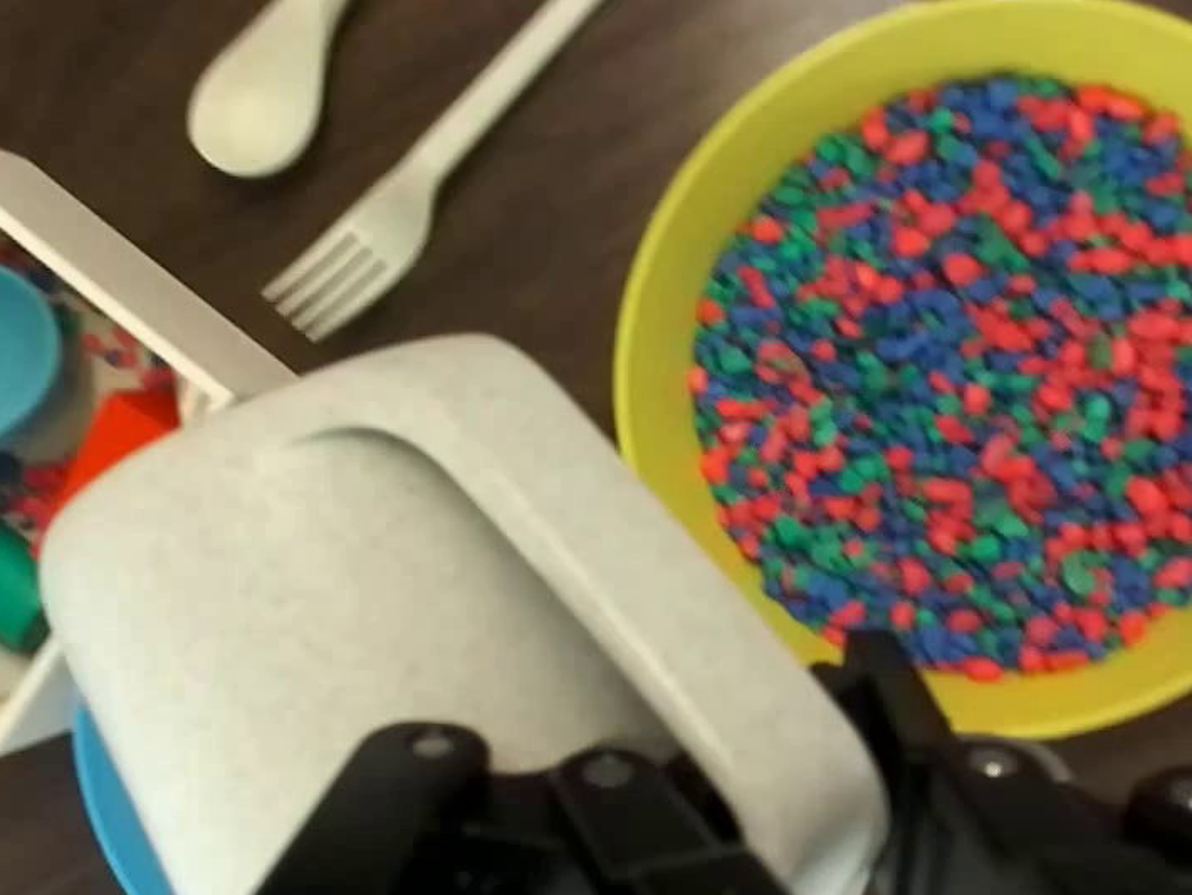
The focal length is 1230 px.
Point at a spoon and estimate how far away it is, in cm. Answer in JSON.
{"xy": [261, 86], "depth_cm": 36.8}
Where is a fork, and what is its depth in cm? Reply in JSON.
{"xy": [366, 251], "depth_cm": 37.3}
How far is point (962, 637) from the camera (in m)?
0.316
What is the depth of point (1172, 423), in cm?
30.9
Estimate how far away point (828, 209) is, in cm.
32.0
